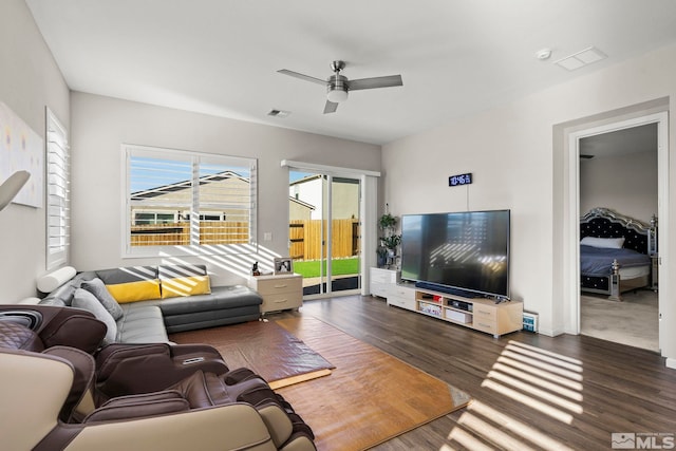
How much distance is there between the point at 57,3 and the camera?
2379 millimetres

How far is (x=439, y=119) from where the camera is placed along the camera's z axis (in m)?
4.85

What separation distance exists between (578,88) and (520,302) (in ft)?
8.06

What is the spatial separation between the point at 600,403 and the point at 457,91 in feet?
10.6

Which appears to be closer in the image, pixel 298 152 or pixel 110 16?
pixel 110 16

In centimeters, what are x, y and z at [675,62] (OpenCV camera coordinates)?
(291, -140, 285)

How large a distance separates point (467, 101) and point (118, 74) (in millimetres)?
3977

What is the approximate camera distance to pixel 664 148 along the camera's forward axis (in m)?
3.09

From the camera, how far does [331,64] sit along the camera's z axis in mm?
3164

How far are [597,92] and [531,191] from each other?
116cm

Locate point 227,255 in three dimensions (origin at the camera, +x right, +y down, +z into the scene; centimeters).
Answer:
(-162, 43, 485)

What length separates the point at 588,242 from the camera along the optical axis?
7055mm

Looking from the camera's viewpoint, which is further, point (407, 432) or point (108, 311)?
point (108, 311)

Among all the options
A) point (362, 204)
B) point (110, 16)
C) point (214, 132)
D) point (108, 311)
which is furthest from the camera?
point (362, 204)

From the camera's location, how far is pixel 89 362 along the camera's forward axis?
98 centimetres

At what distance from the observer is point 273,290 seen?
4656 millimetres

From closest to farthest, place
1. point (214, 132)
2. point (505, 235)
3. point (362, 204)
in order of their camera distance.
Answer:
1. point (505, 235)
2. point (214, 132)
3. point (362, 204)

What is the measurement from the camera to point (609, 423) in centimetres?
208

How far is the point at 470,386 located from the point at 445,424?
0.59m

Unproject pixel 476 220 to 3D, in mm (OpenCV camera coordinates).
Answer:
(1764, -67, 4191)

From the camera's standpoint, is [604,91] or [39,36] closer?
[39,36]

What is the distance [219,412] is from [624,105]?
164 inches

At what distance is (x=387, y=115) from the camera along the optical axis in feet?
15.3
